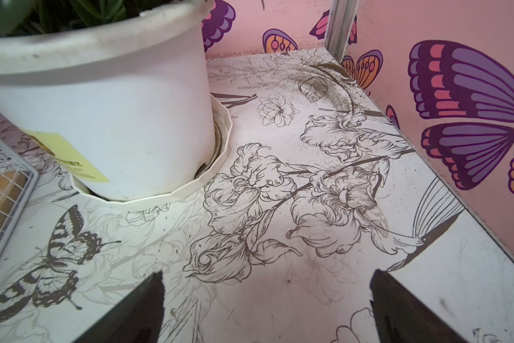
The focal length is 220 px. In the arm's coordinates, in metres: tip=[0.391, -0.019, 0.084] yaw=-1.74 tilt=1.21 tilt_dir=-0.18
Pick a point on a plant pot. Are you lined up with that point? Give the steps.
Plant pot: at (104, 91)
Spot straight below the gripper: (265, 319)
Gap right in the image ≈ -0.090 m
Gap up in the image ≈ 0.076 m
Image right, in the arm's axes = (cos(yaw), sin(yaw)) = (cos(-1.74), sin(-1.74)) = (-0.168, -0.986)
Image up, in the arm's axes = (-sin(yaw), cos(yaw)) = (0.986, -0.168)
Move = gap right * image right + gap up * image up = -0.090 * (-0.168, -0.986) + 0.076 * (0.986, -0.168) = (0.090, 0.076) m
New position = tip + move = (0.391, -0.019) + (0.090, 0.076) = (0.481, 0.057) m
Length of the move = sqrt(0.090^2 + 0.076^2) = 0.118 m
Lined up (within 0.02 m)? 0.118 >= 0.02, so no
